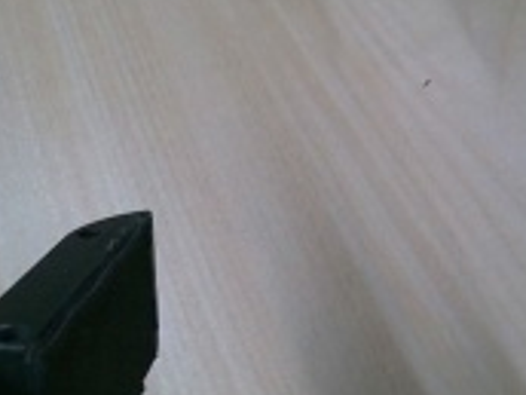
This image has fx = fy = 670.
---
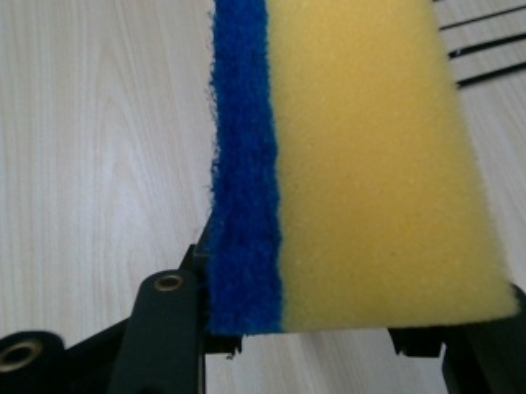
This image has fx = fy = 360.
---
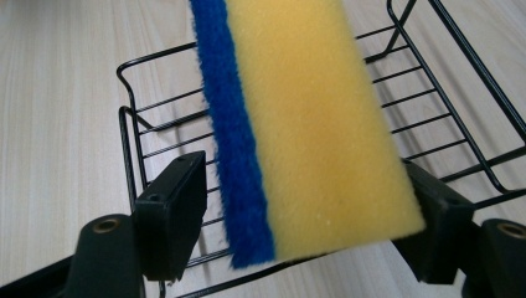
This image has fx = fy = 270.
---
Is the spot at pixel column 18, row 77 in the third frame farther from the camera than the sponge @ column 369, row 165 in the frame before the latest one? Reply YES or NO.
YES
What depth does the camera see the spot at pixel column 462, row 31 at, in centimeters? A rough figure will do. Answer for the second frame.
22
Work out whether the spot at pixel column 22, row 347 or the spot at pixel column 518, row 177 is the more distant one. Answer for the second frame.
spot at pixel column 518, row 177
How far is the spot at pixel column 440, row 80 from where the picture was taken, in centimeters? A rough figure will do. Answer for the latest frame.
20
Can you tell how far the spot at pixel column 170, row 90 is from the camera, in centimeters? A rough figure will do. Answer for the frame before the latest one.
22
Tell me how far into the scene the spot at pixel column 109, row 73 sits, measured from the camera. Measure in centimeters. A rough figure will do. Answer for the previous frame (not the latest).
22
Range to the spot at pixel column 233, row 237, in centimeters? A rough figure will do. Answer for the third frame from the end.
16
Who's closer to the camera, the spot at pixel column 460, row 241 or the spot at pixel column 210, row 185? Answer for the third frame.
spot at pixel column 460, row 241
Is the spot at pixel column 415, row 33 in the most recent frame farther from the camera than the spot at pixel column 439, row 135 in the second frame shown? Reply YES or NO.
YES
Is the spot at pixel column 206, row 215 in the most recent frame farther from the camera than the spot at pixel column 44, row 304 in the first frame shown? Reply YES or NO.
YES
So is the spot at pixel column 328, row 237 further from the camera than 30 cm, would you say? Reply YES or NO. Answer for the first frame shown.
NO
